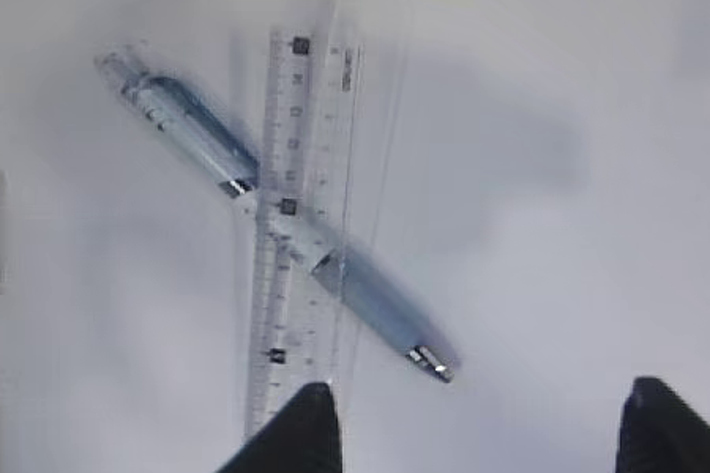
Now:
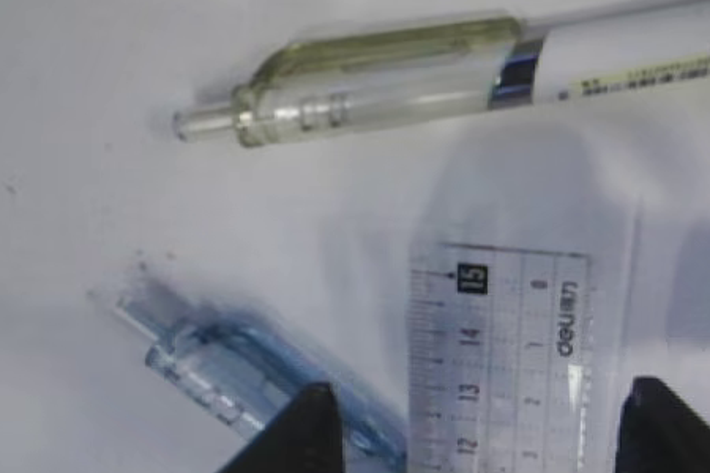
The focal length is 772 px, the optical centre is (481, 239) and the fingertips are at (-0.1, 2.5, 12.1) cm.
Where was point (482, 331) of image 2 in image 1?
[305, 76]
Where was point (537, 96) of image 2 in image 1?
out of view
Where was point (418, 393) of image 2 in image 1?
[269, 112]
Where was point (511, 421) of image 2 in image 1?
[317, 128]
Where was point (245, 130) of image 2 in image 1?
out of view
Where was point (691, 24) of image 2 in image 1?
out of view
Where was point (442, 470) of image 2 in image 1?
[279, 158]
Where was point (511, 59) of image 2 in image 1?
out of view
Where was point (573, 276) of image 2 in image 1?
[351, 47]
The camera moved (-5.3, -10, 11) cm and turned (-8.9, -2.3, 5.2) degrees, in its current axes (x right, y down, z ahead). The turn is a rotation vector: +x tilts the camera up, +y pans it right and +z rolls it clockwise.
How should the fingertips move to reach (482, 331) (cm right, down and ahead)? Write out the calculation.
In image 1: (305, 76)
Lens distortion: small
Corrected for the turn = (305, 76) rotated by (8.9, 2.3, -5.2) degrees = (310, -36)
Parallax in y = -36 - 331 = -367 px
Pixels from centre = -36 - 239 = -275 px
Depth = (focal length * move down - pixels from centre * move ahead) / parallax = (772 * (-10) - (-275) * 11) / (-367) = (-7720 - (-3025)) / (-367) = -4695 / (-367) = 12.8 cm
Right of the camera = (x - centre x) * depth / focal length = (482 - 481) * 12.8 / 772 = 0.0 cm
Down from the camera = (y - centre y) * depth / focal length = (331 - 239) * 12.8 / 772 = 1.5 cm
Offset = (right, down, depth) - fingertips = (0.0, 1.5, 12.8) - (-0.1, 2.5, 12.1) = (0.1, -1.0, 0.7) cm
Between the fingers? maybe
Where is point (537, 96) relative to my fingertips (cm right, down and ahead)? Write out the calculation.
In image 1: out of view, so can't triangulate
Depth: about 12.5 cm
Right of the camera = (x - centre x) * depth / focal length = (537 - 481) * 12.5 / 772 = 0.9 cm
Down from the camera = (y - centre y) * depth / focal length = (96 - 239) * 12.5 / 772 = -2.3 cm
Offset = (right, down, depth) - fingertips = (0.9, -2.3, 12.5) - (-0.1, 2.5, 12.1) = (1.0, -4.8, 0.4) cm
Between the fingers? no
